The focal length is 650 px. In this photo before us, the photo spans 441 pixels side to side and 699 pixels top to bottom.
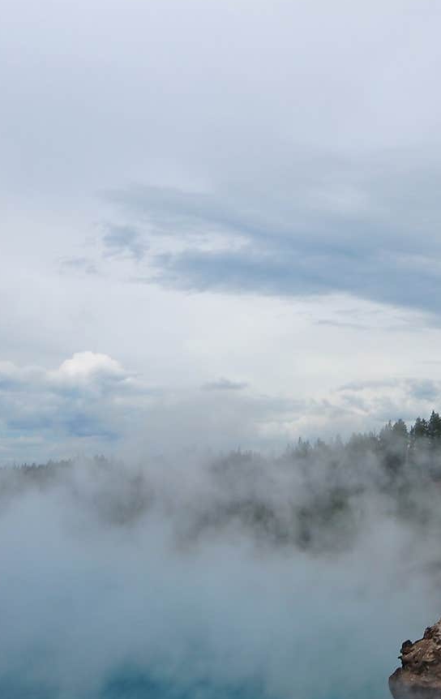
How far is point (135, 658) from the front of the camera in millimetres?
47293

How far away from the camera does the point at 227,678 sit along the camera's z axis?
40890mm

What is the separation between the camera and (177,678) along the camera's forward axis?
4201 centimetres

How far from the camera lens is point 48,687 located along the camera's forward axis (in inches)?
1671

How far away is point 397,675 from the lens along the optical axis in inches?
1168

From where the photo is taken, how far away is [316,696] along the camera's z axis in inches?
1404

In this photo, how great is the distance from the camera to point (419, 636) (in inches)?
1726

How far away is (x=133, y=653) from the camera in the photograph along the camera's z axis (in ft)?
159

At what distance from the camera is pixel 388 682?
1284 inches
